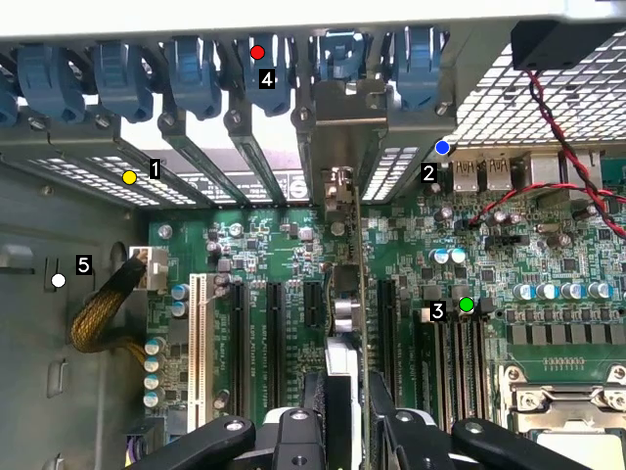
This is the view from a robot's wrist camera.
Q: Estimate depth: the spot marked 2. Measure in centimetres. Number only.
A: 18.7
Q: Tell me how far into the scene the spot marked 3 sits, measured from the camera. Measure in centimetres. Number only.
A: 19.5
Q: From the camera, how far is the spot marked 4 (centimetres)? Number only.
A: 10.0
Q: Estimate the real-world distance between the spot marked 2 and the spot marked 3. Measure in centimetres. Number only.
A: 7.9
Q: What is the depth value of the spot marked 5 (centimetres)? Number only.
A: 16.0
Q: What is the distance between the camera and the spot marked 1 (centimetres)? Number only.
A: 15.8
